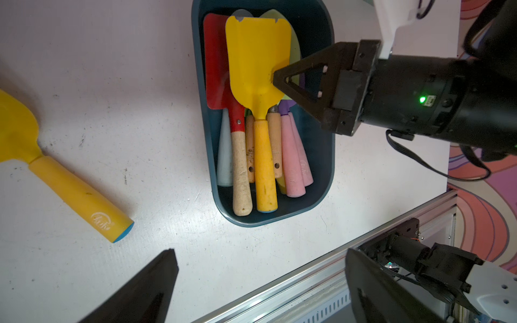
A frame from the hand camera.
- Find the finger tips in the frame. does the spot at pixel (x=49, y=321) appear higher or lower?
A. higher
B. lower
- B
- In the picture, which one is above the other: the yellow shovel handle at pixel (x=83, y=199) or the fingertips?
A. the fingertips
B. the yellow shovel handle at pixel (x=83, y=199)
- B
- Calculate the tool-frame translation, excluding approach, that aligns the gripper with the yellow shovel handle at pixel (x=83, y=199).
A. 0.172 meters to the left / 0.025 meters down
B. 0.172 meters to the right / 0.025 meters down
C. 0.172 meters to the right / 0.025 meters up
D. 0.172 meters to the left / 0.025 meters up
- A
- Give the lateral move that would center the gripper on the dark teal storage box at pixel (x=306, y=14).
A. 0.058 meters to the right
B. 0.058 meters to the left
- A
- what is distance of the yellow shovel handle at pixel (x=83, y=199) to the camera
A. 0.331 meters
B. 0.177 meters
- B
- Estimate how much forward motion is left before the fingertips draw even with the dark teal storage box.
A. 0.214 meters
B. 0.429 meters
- A
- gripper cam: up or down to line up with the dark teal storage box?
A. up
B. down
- A
